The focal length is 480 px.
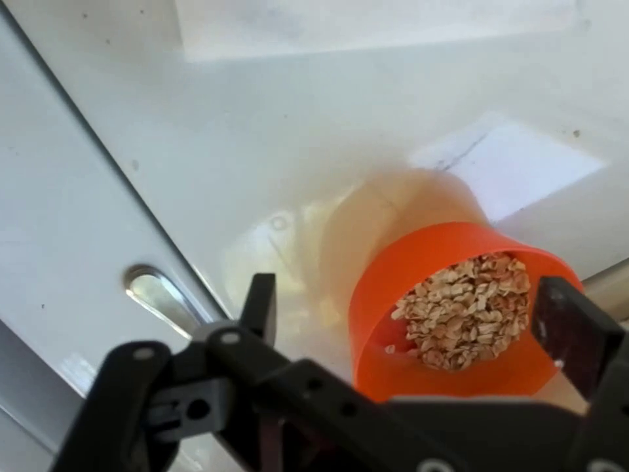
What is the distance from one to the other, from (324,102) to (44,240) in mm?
140

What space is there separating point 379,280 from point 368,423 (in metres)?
0.16

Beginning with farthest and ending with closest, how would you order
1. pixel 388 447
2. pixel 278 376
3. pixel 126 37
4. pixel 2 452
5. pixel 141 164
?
pixel 2 452, pixel 141 164, pixel 126 37, pixel 278 376, pixel 388 447

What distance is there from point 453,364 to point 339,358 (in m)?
0.07

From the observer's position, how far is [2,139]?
0.20 metres

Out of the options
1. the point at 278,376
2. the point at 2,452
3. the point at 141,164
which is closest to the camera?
the point at 278,376

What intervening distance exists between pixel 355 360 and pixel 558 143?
0.15 metres

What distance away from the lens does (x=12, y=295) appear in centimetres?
22.5

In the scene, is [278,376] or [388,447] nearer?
[388,447]

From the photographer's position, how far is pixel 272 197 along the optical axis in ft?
0.75

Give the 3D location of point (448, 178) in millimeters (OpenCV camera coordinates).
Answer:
(68, -29, 243)

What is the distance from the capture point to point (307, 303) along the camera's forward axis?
262mm

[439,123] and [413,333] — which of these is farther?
[413,333]

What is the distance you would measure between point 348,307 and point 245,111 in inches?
4.81

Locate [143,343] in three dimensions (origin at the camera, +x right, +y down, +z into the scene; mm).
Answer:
(-39, 24, 108)

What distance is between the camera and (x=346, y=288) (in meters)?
0.26

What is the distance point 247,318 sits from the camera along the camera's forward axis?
12.6 cm

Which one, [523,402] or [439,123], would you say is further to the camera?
[439,123]

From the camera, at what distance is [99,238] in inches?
8.72

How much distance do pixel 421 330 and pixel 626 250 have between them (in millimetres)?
133

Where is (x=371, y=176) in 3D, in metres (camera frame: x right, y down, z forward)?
(0.028, -0.029, 0.234)

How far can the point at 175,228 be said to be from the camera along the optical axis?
226mm

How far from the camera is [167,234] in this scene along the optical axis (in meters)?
0.23
